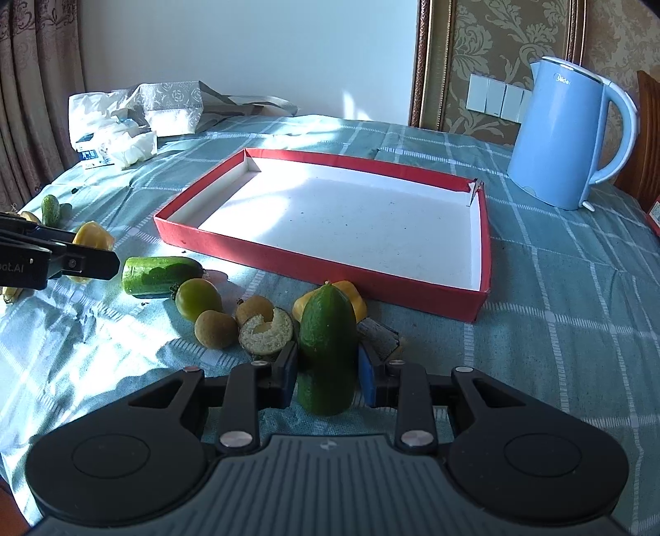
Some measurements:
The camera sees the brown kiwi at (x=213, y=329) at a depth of 20 centimetres.
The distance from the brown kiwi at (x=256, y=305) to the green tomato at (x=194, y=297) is 5 centimetres.
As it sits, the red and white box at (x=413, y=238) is 3 centimetres tall.
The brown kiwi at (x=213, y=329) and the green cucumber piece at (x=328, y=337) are 10 centimetres apart.
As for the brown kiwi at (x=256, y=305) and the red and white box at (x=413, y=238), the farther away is the red and white box.
